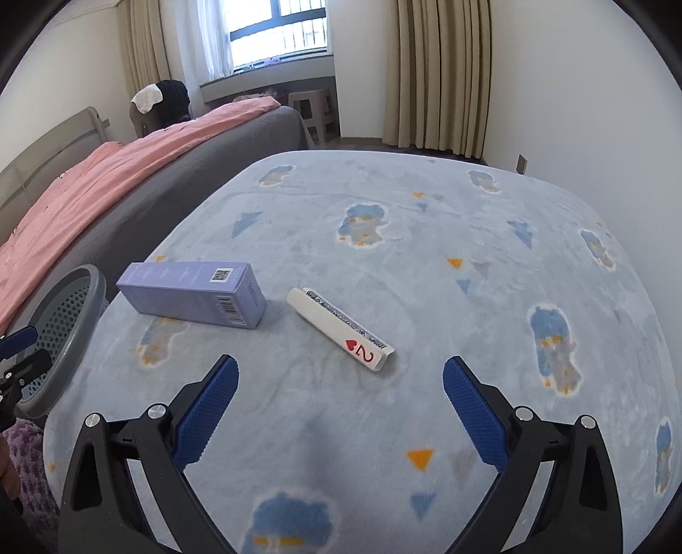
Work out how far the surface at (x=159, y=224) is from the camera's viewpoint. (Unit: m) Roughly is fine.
0.48 m
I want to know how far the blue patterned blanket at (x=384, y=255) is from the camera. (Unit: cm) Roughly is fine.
25 cm
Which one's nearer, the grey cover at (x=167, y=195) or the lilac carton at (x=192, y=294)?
the lilac carton
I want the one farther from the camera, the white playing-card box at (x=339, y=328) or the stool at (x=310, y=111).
the stool
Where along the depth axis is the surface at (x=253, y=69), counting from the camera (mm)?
1622 mm
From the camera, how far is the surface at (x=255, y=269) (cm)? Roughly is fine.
25 cm
